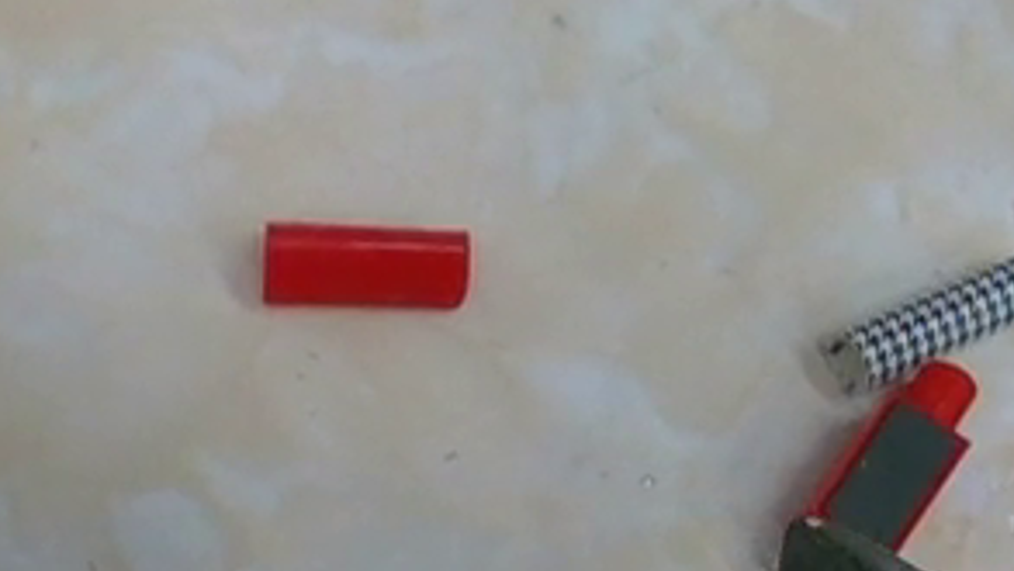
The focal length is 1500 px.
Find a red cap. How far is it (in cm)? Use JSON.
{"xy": [333, 264], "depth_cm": 22.0}
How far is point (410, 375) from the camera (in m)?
0.22
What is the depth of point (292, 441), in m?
0.22
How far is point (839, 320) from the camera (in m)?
0.23
